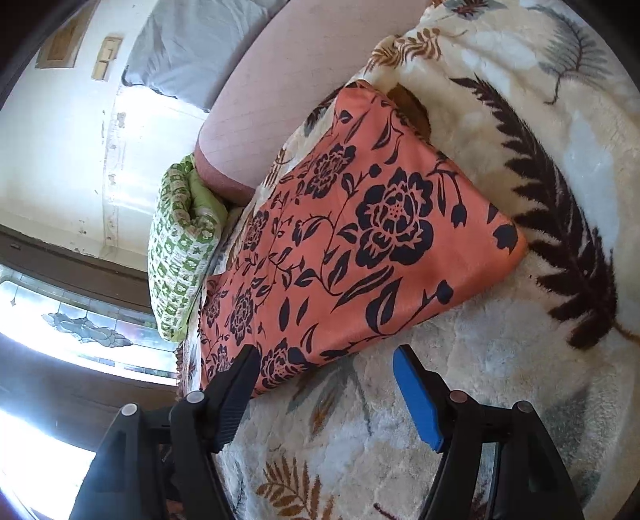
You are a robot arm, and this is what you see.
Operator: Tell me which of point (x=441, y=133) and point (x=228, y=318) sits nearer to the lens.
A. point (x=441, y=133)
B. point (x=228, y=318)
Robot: A
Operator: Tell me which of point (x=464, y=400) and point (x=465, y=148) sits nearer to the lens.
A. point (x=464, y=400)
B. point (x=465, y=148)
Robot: A
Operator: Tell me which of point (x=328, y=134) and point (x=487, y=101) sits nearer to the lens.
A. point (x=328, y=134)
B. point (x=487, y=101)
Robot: B
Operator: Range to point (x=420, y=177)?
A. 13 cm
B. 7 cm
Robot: A
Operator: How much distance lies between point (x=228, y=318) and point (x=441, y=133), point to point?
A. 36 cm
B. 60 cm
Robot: A
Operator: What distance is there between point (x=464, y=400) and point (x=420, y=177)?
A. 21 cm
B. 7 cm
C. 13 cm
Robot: C
